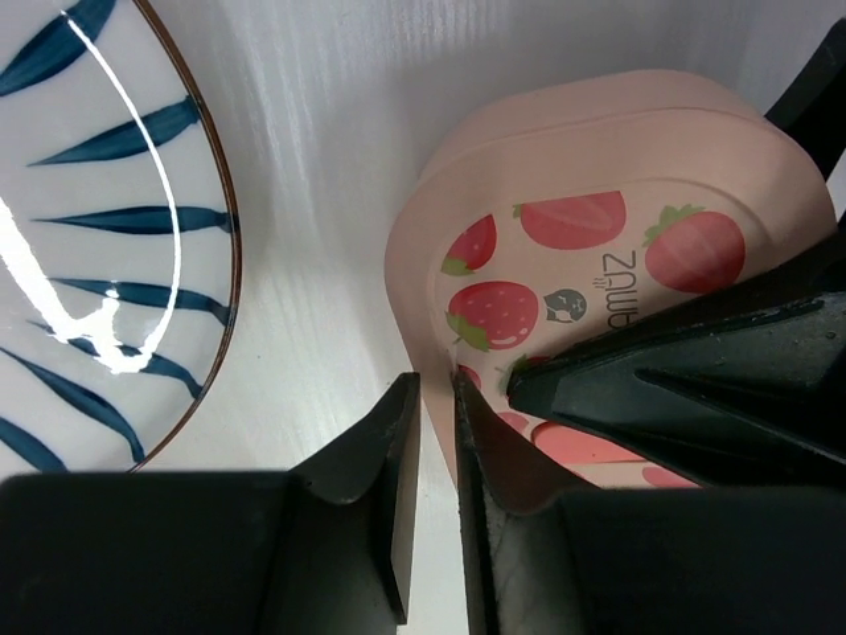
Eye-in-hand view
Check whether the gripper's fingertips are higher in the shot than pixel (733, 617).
Yes.
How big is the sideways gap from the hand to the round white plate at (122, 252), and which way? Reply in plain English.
That's 0.084 m left.
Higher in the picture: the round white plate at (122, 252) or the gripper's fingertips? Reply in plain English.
The round white plate at (122, 252) is higher in the picture.
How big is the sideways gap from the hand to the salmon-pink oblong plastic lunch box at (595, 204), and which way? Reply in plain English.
That's 0.035 m right.
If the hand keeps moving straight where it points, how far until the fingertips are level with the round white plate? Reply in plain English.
0.021 m more.
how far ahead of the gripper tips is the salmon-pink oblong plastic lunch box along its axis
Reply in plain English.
The salmon-pink oblong plastic lunch box: 0.010 m.
